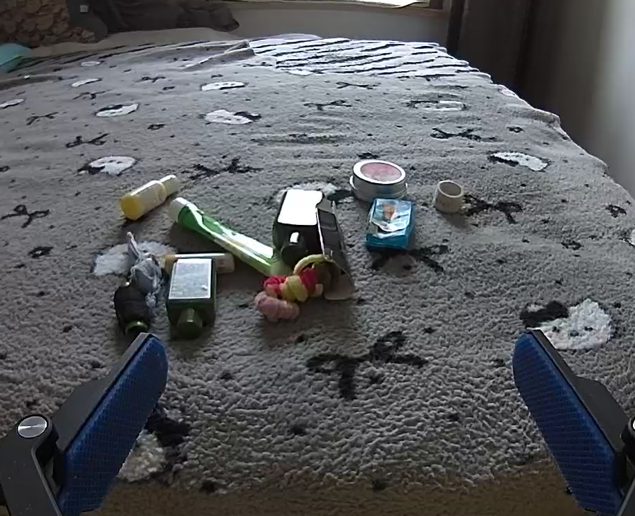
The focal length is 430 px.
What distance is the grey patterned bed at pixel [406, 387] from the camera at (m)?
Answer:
0.294 m
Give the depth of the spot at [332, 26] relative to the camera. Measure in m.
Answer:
1.622 m
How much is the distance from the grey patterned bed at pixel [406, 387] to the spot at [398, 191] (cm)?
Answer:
26.4 cm
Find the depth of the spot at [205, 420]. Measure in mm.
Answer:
274 mm
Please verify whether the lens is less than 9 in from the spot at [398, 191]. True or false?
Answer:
false
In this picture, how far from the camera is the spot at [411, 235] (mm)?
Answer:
444 mm
